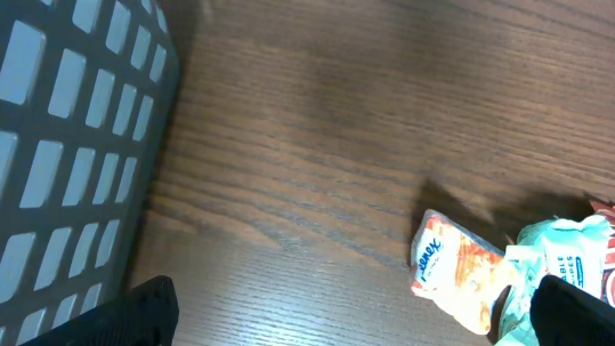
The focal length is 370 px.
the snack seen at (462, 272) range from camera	215 mm
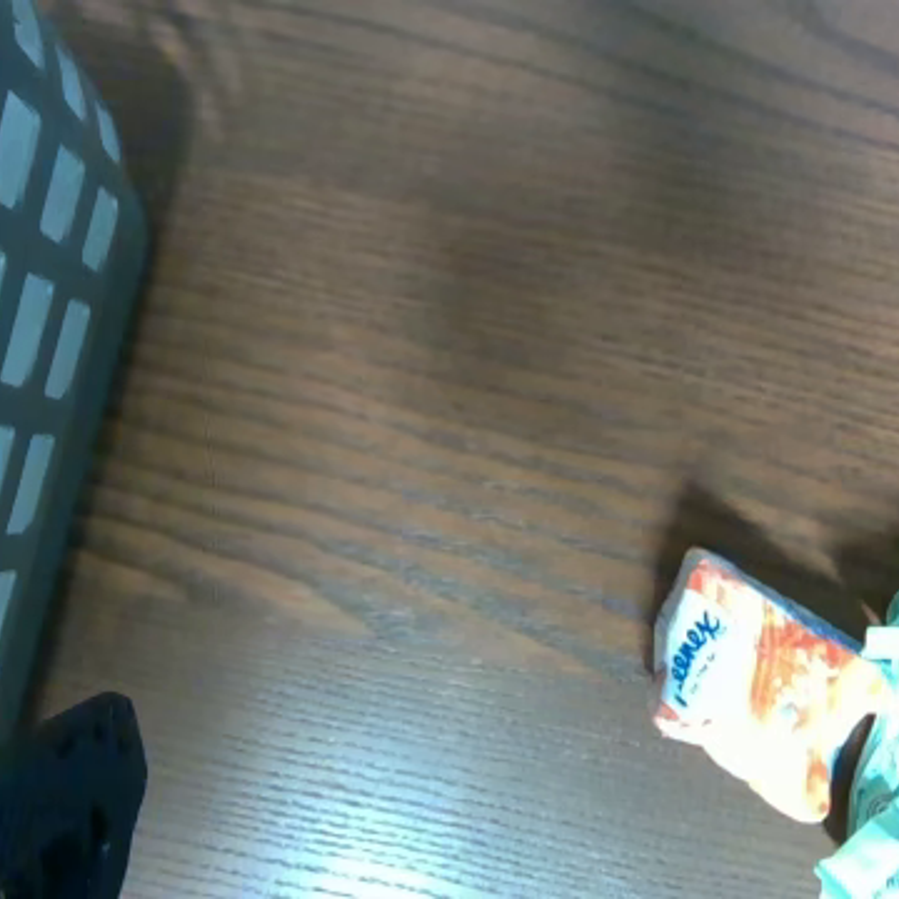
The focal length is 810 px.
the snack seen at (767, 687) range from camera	215 mm
